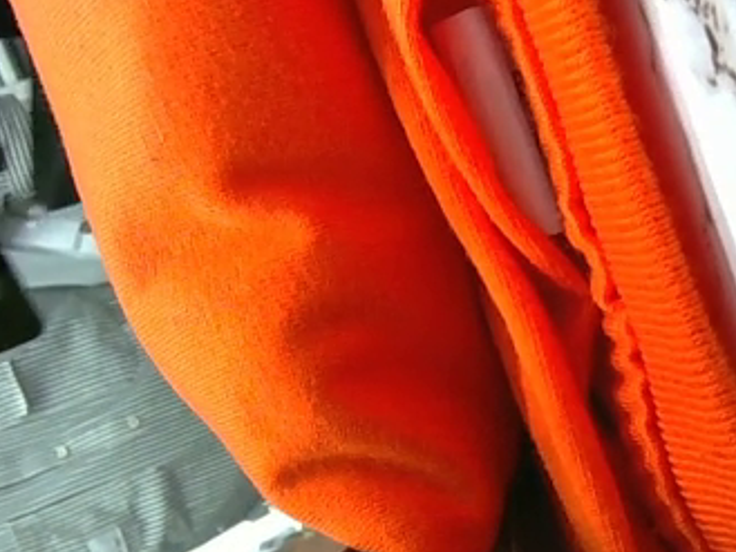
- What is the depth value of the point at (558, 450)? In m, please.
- About 0.103 meters.
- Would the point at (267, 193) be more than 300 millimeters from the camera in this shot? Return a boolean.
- False
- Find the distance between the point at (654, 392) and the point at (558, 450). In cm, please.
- About 1.4 centimeters.
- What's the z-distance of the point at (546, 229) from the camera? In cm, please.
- About 10.2 centimeters.
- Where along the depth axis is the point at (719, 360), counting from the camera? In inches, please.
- About 3.4 inches.
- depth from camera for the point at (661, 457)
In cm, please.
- About 9.7 centimeters.
